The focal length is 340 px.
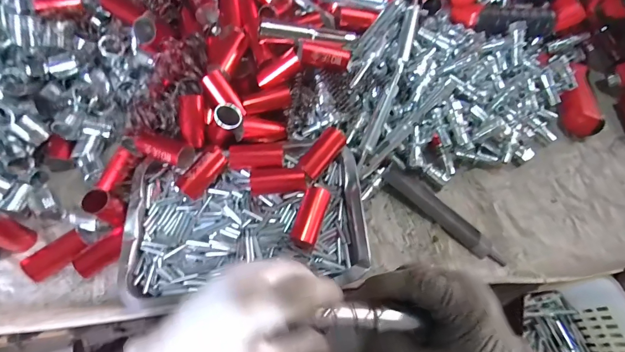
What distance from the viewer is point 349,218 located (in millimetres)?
377

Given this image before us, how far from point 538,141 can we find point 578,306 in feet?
1.763

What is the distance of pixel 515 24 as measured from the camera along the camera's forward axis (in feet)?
1.420

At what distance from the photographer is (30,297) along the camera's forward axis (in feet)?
1.199

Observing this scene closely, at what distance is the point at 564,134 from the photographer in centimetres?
45.5

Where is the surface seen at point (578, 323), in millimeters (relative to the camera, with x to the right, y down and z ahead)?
(587, 325, 753)

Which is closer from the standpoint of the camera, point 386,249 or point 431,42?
point 386,249

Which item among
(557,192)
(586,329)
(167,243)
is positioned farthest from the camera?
(586,329)

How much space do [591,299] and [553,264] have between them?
0.489m

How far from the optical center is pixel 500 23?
0.451 m

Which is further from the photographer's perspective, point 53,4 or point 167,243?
point 53,4

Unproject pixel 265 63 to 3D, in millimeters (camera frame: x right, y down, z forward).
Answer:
(-61, -146, 443)

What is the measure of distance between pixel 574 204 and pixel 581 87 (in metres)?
0.160

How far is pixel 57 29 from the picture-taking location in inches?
16.27

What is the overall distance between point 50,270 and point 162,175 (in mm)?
151

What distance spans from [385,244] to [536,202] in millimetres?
192

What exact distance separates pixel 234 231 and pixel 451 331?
24.4cm

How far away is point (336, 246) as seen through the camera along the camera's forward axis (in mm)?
374

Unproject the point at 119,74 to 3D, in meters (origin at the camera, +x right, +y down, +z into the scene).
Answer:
(-0.256, -0.134, 0.451)

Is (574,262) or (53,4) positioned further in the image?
(53,4)

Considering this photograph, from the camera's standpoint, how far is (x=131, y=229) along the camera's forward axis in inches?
14.56

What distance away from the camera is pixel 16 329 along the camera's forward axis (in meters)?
0.343

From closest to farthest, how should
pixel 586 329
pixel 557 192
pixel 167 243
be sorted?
pixel 167 243, pixel 557 192, pixel 586 329
